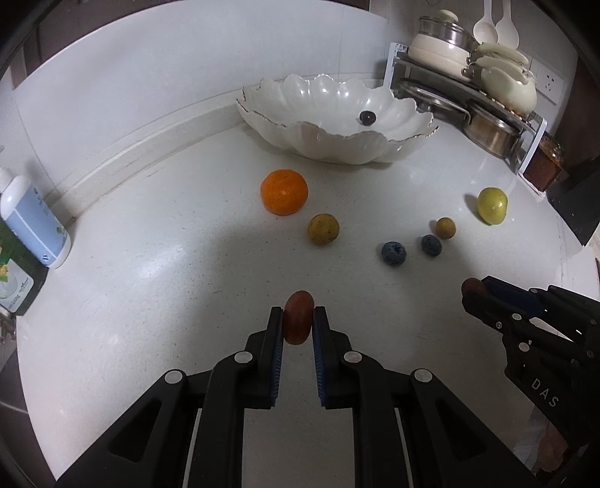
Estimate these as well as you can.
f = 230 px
Working rightmost-first in the camera view, which should be grasped before the other, the yellow-green fruit at pixel (492,205) or the grape at pixel (298,317)? Answer: the yellow-green fruit
If someone pokes the left side of the yellow-green fruit at pixel (492,205) from the camera's perspective, does it slide closer or farther with respect to the dull yellow round fruit at pixel (323,229)? Answer: farther
Does nudging the grape at pixel (298,317) on its left side, as the camera sees it, move it farther or closer, relative to the smaller tan fruit at pixel (445,228)? Answer: closer
Sweeping the orange at pixel (284,192) closer to the smaller tan fruit at pixel (445,228): fingers go on which side of the orange at pixel (284,192), left or right, in the camera view? Answer: left
A laser rangefinder at the camera fires one pulse that strikes both the smaller tan fruit at pixel (445,228) and the grape at pixel (298,317). Does the reflection off the smaller tan fruit at pixel (445,228) come back later? Answer: yes
Towing the grape at pixel (298,317) and the orange at pixel (284,192) away from the lens together, is the grape at pixel (298,317) the trailing one? Answer: yes
